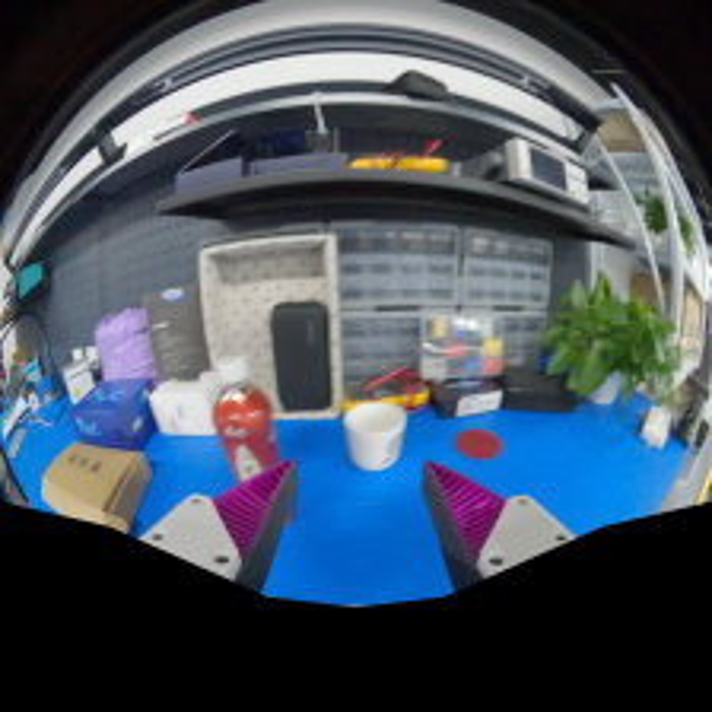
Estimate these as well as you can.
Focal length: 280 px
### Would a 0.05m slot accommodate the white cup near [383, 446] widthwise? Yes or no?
No.

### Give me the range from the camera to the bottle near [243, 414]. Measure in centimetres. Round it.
Estimated at 24cm.

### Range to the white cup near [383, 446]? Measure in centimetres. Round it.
Approximately 38cm.

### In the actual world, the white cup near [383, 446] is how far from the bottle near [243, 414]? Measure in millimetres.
I'd say 211mm.

